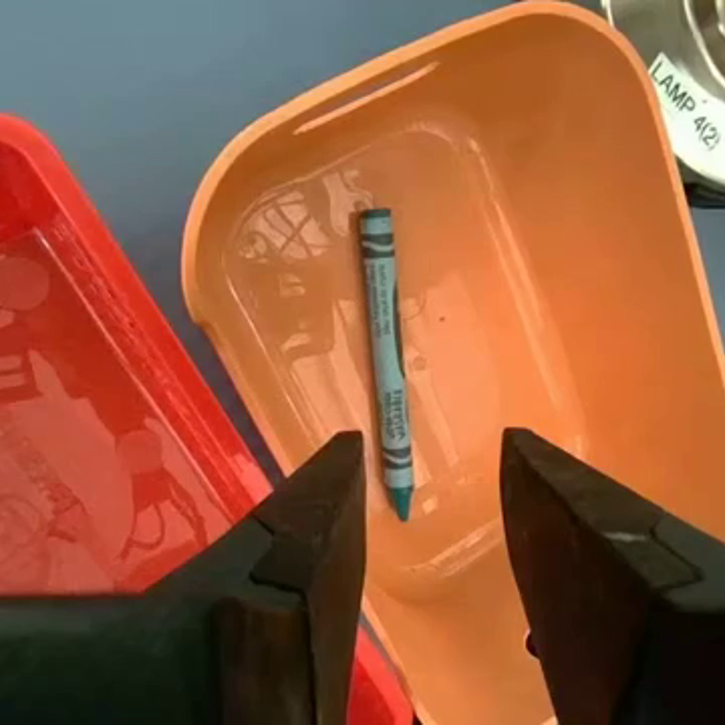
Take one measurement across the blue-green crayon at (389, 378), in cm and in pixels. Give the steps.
Real size ≈ 8.9 cm
Endpoints: (374, 209), (402, 518)
Size in the image = √((402 - 374)² + (518 - 209)²) = 310 px
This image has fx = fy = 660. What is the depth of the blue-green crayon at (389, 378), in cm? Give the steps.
Depth = focal length · real size / size in the image = 660 · 8.9 / 310 = 18.9 cm
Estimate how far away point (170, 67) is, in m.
0.15
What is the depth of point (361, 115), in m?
0.16
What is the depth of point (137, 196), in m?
0.16
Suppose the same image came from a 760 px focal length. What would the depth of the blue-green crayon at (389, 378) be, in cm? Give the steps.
Depth = focal length · real size / size in the image = 760 · 8.9 / 310 = 21.8 cm
